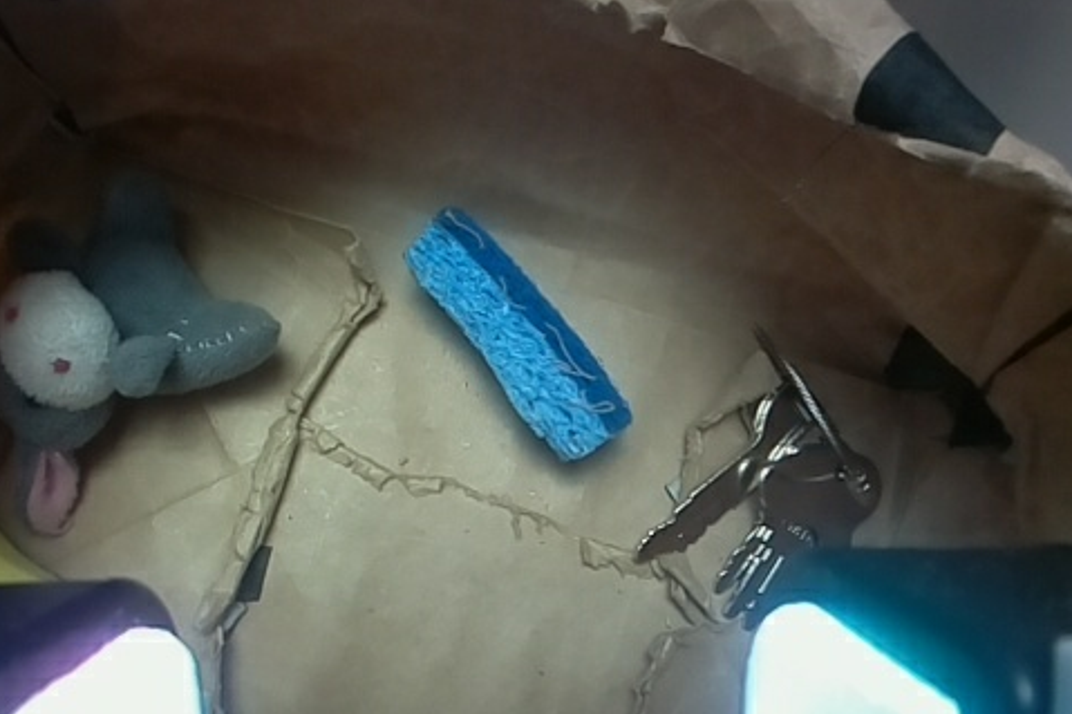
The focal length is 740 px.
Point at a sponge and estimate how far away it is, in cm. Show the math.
Location: (547, 368)
Opposite edges: (431, 224), (602, 444)
Apparent span = sqrt((602 - 431)**2 + (444 - 224)**2) = 279 px
Physical span ~ 6.6 cm
Depth = focal length * physical span / apparent span = 740 * 6.6 / 279 = 17.5 cm
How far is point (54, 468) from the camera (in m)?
0.18
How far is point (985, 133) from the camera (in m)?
0.10
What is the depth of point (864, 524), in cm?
18.4
